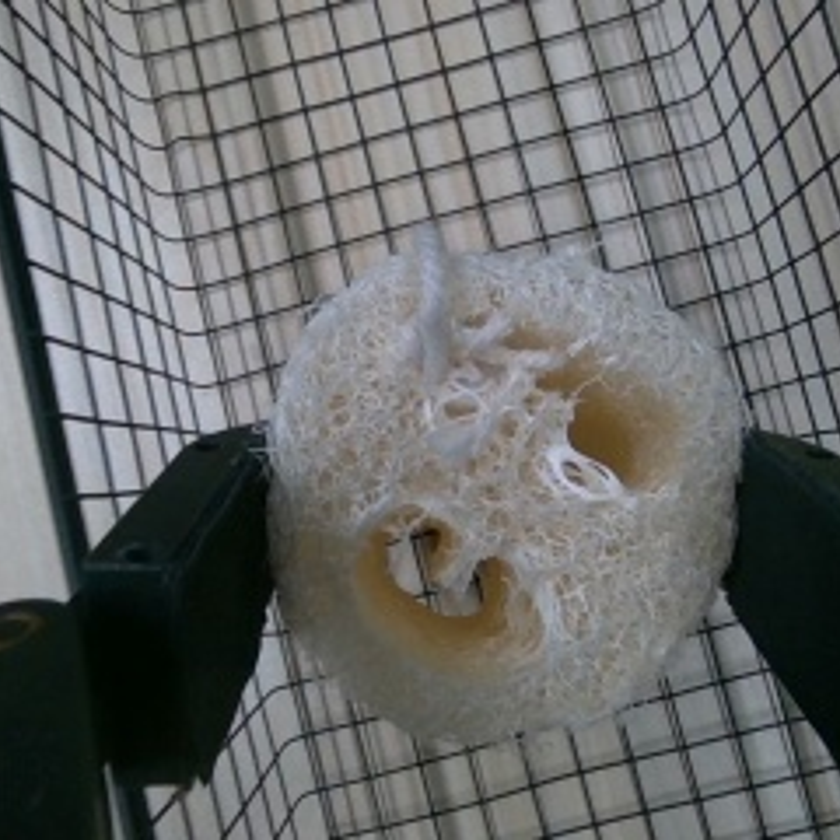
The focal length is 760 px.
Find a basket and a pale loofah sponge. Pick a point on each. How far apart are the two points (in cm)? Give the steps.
Basket: at (229, 145), depth ≈ 20.3 cm
Pale loofah sponge: at (505, 435), depth ≈ 8.6 cm
Difference across the image ≈ 9.7 cm
Depth difference = 20.3 − 8.6 = 11.7 cm
Distance = √(difference across the image² + depth difference²) = √(9.7² + 11.7²) = 15.2 cm
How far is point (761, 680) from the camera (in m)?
0.19
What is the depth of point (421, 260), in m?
0.09
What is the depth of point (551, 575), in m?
0.09
